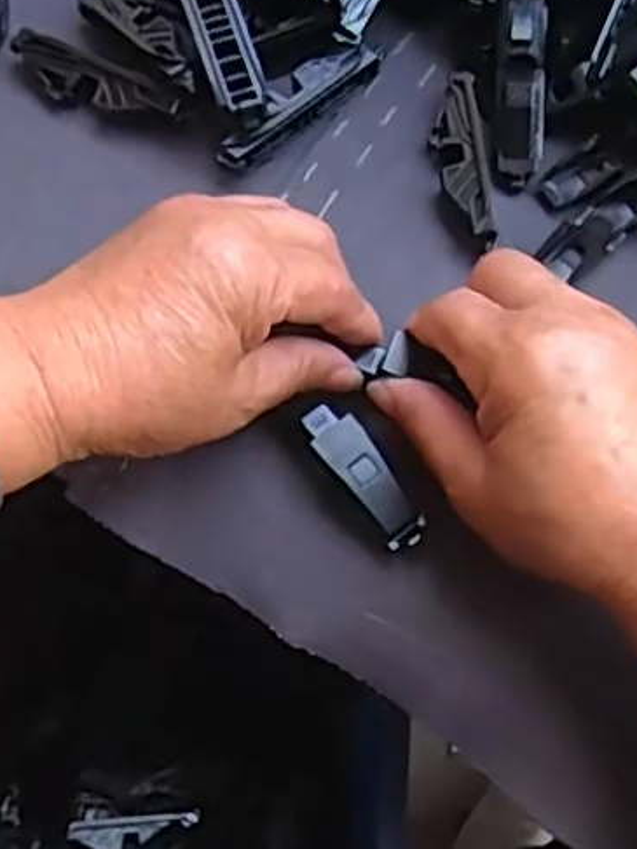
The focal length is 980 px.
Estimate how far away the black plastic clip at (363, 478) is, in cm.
33.0
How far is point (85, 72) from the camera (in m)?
0.388
